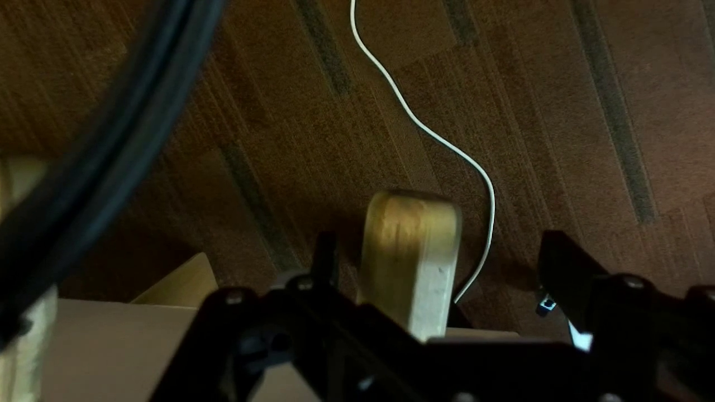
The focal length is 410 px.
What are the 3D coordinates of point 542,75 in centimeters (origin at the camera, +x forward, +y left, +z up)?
(100.2, -44.3, 31.0)

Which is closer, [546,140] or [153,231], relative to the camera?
[153,231]

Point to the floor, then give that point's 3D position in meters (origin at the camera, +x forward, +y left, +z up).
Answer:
(535,140), at (1.028, -0.439, 0.154)

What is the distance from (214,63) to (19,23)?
0.399 m

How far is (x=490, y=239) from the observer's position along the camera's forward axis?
3.479 ft

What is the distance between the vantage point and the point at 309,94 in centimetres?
95.0

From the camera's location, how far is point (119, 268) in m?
0.964

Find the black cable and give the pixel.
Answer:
[111, 128]

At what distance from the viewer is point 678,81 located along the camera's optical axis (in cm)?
104.1

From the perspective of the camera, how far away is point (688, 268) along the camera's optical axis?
1.137 m

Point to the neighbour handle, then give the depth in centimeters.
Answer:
(25, 357), 14.7 centimeters

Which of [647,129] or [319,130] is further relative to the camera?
[647,129]

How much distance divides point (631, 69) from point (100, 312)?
1.200m

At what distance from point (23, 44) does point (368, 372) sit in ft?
3.694

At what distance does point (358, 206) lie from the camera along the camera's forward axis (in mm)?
1006

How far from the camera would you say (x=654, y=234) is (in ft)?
3.636

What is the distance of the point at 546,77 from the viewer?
100.4 cm

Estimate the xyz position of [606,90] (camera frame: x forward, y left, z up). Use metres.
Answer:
(1.025, -0.615, 0.279)

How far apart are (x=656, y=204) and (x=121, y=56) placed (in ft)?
4.473

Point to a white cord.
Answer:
(413, 117)
